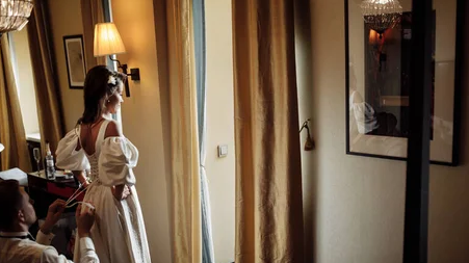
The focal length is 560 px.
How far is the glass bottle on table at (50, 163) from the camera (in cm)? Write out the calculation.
Edge pixels: (47, 142), (51, 179)
Actual span ~ 31.2 cm
Span in the image = sqrt((51 - 47)**2 + (179 - 142)**2) = 37 px
Depth = focal length * actual span / span in the image = 560 * 31.2 / 37 = 472.2 cm
